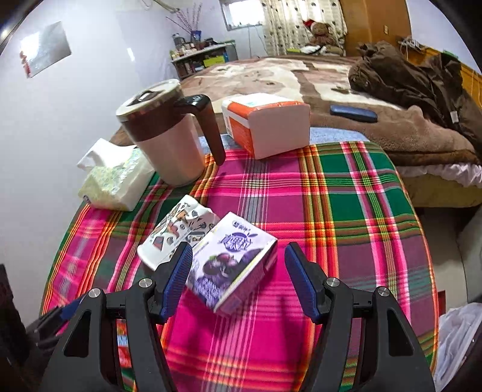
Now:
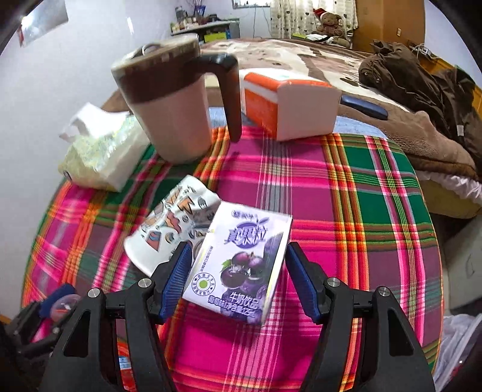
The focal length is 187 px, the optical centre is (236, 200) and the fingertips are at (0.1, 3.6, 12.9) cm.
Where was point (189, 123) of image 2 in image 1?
[182, 153]
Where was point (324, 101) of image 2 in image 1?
[295, 119]
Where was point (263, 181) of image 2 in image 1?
[244, 194]
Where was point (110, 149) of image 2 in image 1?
[121, 176]
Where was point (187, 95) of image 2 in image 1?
[177, 131]
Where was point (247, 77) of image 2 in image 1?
[230, 107]
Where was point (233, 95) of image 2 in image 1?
[211, 127]
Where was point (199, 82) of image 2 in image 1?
[186, 120]
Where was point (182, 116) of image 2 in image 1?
[175, 148]
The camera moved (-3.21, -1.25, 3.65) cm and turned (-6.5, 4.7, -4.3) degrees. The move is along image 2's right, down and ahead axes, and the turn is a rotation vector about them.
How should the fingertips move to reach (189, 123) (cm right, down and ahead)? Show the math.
Same point in image 1: (182, 153)
Lens distortion: small
With the camera's turn undone = (182, 153) rotated by (6.5, -4.7, 4.3) degrees = (167, 123)
Parallax in x = 167 - 189 = -22 px
Pixels from centre = 167 - 236 = -69 px
Depth = (focal length × move right - pixels from centre × move ahead) / parallax = (187 × (-3.21) - (-69) × 3.65) / (-22) = (-600.27 - (-251.85)) / (-22) = -348.42 / (-22) = 15.8 cm
Right of the camera ≈ -4.3 cm
Down from the camera ≈ -7.2 cm
Offset = (right, down, depth) - fingertips = (-4.3, -7.2, 15.8) - (0.1, 3.6, 12.9) = (-4.4, -10.8, 2.9) cm
Between the fingers? no
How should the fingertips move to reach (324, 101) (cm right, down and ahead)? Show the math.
Same point in image 1: (295, 119)
Lens distortion: too large to triangulate
Estimated depth ≈ 16.6 cm
Right of the camera ≈ 9.6 cm
Down from the camera ≈ -10.9 cm
Offset = (right, down, depth) - fingertips = (9.6, -10.9, 16.6) - (0.1, 3.6, 12.9) = (9.5, -14.5, 3.7) cm
Between the fingers? no
